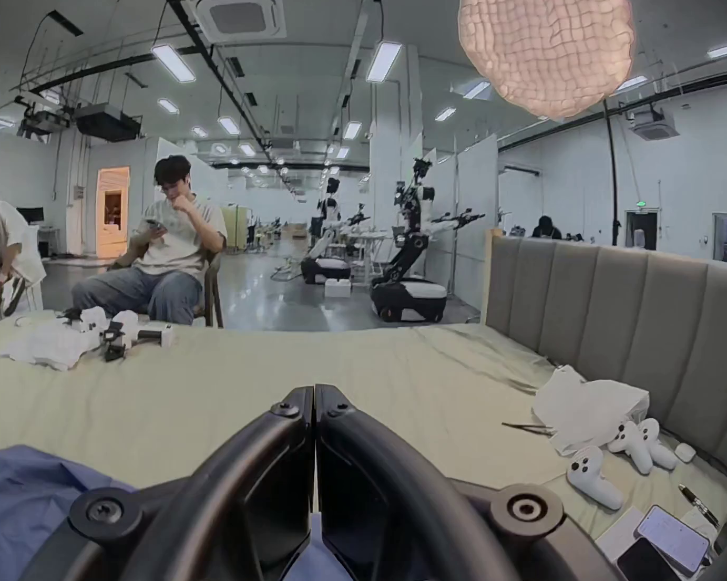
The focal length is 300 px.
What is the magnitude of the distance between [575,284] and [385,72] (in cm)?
477.1

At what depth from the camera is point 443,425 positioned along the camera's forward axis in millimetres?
541

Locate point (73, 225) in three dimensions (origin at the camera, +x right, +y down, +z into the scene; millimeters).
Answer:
(-6807, -1368, 4651)

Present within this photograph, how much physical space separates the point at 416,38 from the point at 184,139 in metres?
6.293

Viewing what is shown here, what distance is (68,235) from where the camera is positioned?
4.511 metres

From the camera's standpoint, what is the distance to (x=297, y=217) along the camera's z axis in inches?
273.49

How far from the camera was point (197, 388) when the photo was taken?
22.61 inches

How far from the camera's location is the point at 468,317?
287.0 centimetres

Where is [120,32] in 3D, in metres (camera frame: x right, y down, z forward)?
(-3.931, -4.280, 2.474)

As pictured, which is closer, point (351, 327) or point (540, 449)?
point (540, 449)

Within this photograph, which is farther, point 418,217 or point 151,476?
point 418,217

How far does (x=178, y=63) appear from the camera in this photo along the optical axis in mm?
3006

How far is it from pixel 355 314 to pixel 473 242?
146.9 cm

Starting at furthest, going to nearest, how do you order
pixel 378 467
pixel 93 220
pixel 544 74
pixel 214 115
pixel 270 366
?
pixel 214 115 → pixel 93 220 → pixel 544 74 → pixel 270 366 → pixel 378 467

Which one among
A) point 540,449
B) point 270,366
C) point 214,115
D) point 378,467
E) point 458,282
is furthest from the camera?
point 214,115

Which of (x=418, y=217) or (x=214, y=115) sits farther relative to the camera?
(x=214, y=115)

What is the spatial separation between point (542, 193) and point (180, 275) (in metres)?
8.522

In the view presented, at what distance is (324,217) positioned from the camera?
4073mm

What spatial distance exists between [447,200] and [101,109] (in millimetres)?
6931

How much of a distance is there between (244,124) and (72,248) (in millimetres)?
5519

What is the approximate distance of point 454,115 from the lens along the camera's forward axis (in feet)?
21.963

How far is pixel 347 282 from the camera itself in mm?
3617

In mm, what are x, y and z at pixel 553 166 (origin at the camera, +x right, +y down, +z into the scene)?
(5075, -3030, 6414)
